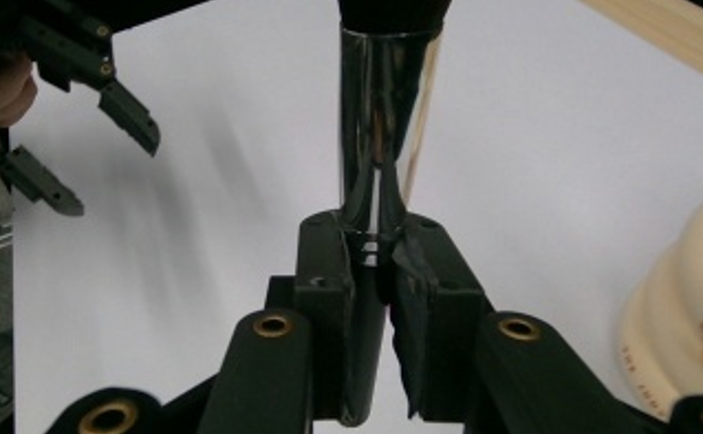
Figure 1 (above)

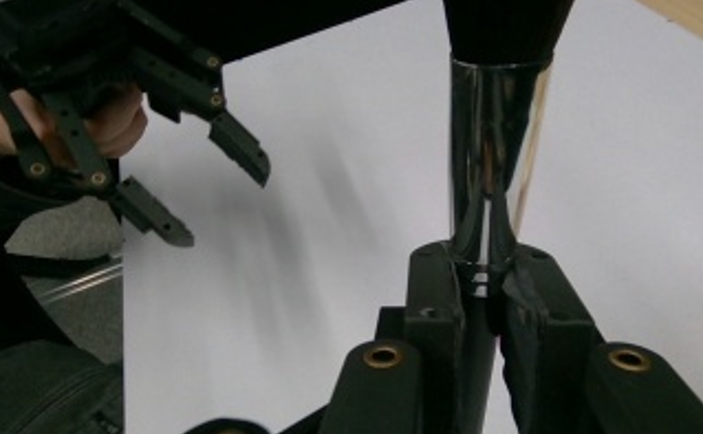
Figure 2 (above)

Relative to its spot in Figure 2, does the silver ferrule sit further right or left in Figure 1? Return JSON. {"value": "left"}
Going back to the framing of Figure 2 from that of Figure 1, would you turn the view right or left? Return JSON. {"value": "left"}
